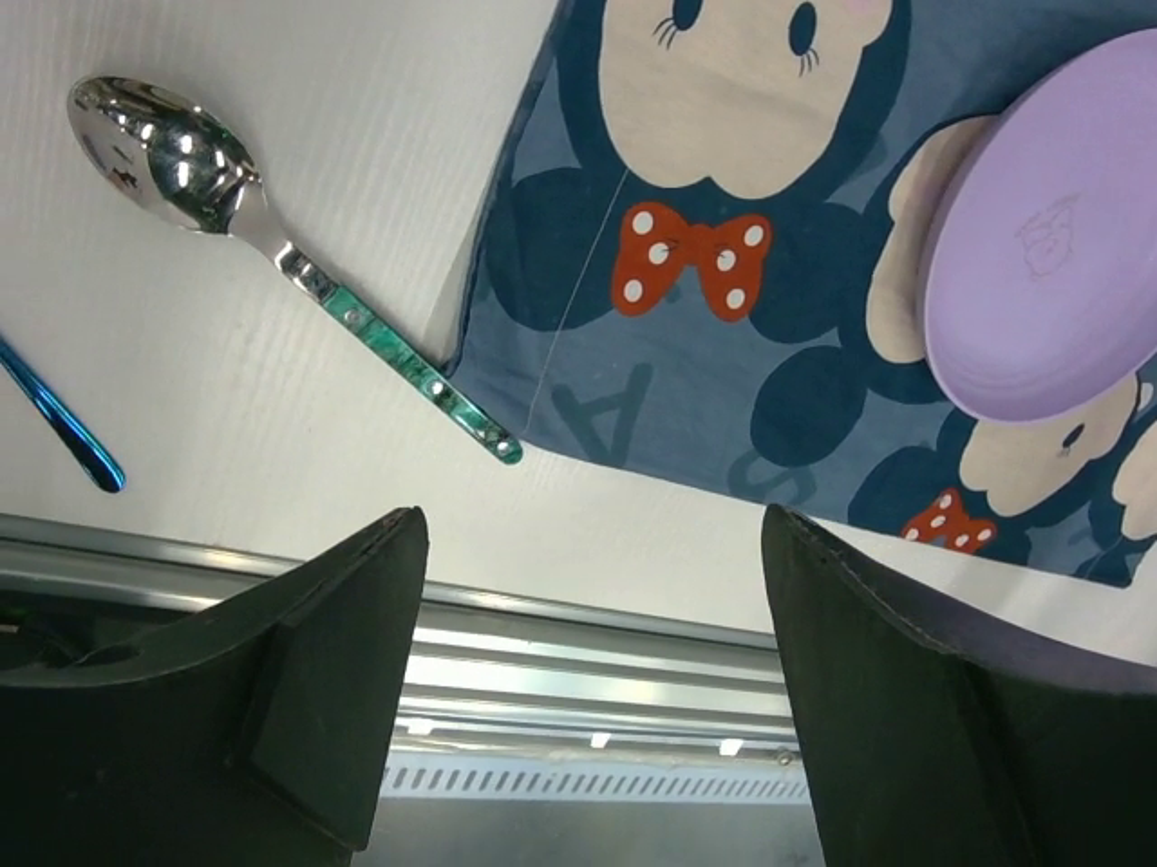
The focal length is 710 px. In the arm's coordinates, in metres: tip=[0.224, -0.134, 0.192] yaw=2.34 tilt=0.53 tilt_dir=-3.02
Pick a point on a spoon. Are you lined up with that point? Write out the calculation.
Spoon: pixel (150, 139)
Spot straight below the gripper: (456, 306)
Offset right in the picture ≈ -0.096 m
Offset up in the picture ≈ 0.071 m
Picture right, in the arm's axes = (cos(yaw), sin(yaw)) = (cos(2.34), sin(2.34)) = (-0.696, 0.718)
Picture up, in the arm's axes = (-sin(yaw), cos(yaw)) = (-0.718, -0.696)
Move = offset right × picture right + offset up × picture up = -0.096 × (-0.696, 0.718) + 0.071 × (-0.718, -0.696) = (0.016, -0.118) m
Goal = tip + move = (0.224, -0.134) + (0.016, -0.118) = (0.240, -0.252) m
Distance to move = √(0.016² + (-0.118)²) = 0.119 m
Lined up (within 0.02 m)? 0.119 ≥ 0.02, so no
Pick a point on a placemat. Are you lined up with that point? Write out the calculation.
Placemat: pixel (720, 179)
Spot straight below the gripper: (456, 306)
Offset right in the picture ≈ 0.119 m
Offset up in the picture ≈ 0.046 m
Picture right, in the arm's axes = (cos(yaw), sin(yaw)) = (cos(2.34), sin(2.34)) = (-0.696, 0.718)
Picture up, in the arm's axes = (-sin(yaw), cos(yaw)) = (-0.718, -0.696)
Move = offset right × picture right + offset up × picture up = 0.119 × (-0.696, 0.718) + 0.046 × (-0.718, -0.696) = (-0.116, 0.053) m
Goal = tip + move = (0.224, -0.134) + (-0.116, 0.053) = (0.108, -0.081) m
Distance to move = √((-0.116)² + 0.053²) = 0.128 m
Lined up (within 0.02 m)? 0.128 ≥ 0.02, so no
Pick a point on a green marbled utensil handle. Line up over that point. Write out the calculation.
Green marbled utensil handle: pixel (344, 306)
Spot straight below the gripper: (456, 306)
Offset right in the picture ≈ -0.045 m
Offset up in the picture ≈ 0.006 m
Picture right, in the arm's axes = (cos(yaw), sin(yaw)) = (cos(2.34), sin(2.34)) = (-0.696, 0.718)
Picture up, in the arm's axes = (-sin(yaw), cos(yaw)) = (-0.718, -0.696)
Move = offset right × picture right + offset up × picture up = -0.045 × (-0.696, 0.718) + 0.006 × (-0.718, -0.696) = (0.027, -0.036) m
Goal = tip + move = (0.224, -0.134) + (0.027, -0.036) = (0.251, -0.170) m
Distance to move = √(0.027² + (-0.036)²) = 0.045 m
Lined up already (within 0.02 m)? 0.045 ≥ 0.02, so no
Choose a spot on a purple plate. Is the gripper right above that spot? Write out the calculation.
Purple plate: pixel (1042, 261)
Spot straight below the gripper: (456, 306)
Offset right in the picture ≈ 0.316 m
Offset up in the picture ≈ -0.003 m
Picture right, in the arm's axes = (cos(yaw), sin(yaw)) = (cos(2.34), sin(2.34)) = (-0.696, 0.718)
Picture up, in the arm's axes = (-sin(yaw), cos(yaw)) = (-0.718, -0.696)
Move = offset right × picture right + offset up × picture up = 0.316 × (-0.696, 0.718) + (-0.003) × (-0.718, -0.696) = (-0.218, 0.229) m
Goal = tip + move = (0.224, -0.134) + (-0.218, 0.229) = (0.006, 0.095) m
Distance to move = √((-0.218)² + 0.229²) = 0.316 m
Lined up (within 0.02 m)? 0.316 ≥ 0.02, so no
